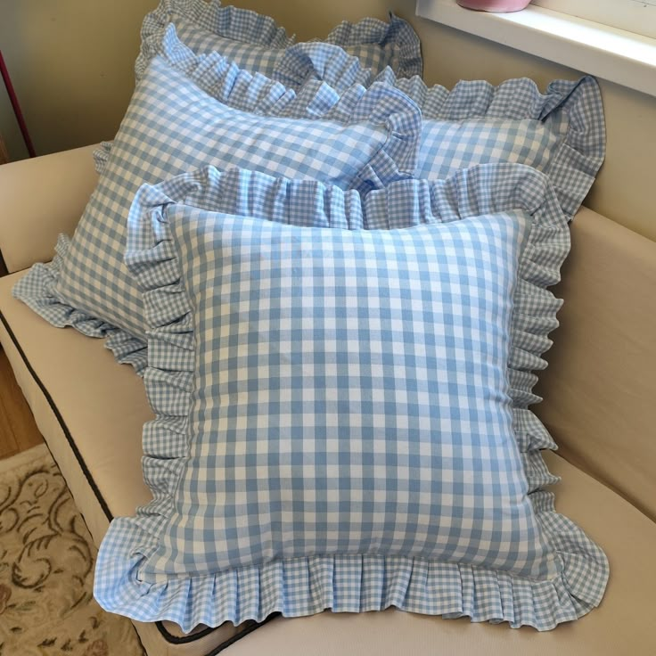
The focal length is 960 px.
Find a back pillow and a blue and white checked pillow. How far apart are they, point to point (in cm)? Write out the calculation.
Back pillow: pixel (217, 138), depth ≈ 129.7 cm
Blue and white checked pillow: pixel (340, 404), depth ≈ 106.1 cm
Difference in the image plane ≈ 37.8 cm
Depth difference = 129.7 − 106.1 = 23.6 cm
Total distance = √(difference in the image plane² + depth difference²) = √(37.8² + 23.6²) = 44.6 cm
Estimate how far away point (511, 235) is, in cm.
118.1
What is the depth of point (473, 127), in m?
1.313
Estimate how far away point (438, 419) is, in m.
1.068
